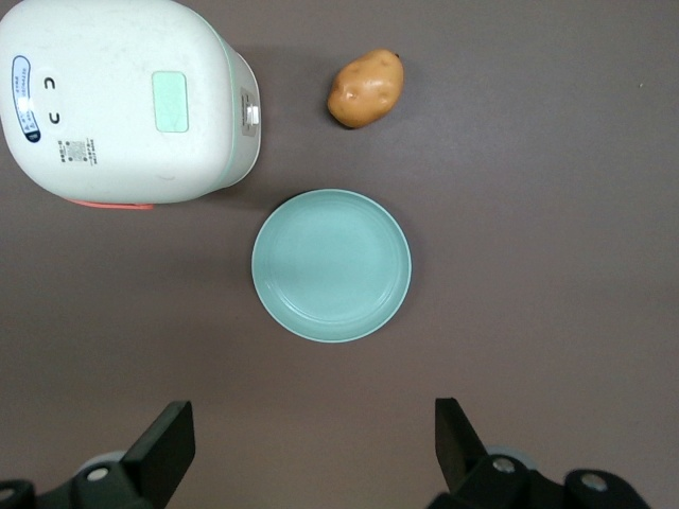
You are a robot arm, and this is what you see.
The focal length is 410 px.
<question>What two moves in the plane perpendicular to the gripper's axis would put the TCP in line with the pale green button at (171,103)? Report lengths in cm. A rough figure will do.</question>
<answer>You'd move 12 centimeters left and 15 centimeters up.</answer>
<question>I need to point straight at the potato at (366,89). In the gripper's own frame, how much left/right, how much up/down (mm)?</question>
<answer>It's 31 millimeters right and 190 millimeters up in the gripper's frame.</answer>
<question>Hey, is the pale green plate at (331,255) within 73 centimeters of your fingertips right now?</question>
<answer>yes</answer>
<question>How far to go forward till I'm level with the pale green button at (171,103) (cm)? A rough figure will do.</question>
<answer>Still 18 centimeters.</answer>
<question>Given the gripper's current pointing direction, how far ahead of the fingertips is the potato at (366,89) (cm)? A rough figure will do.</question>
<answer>About 30 centimeters, forward only.</answer>
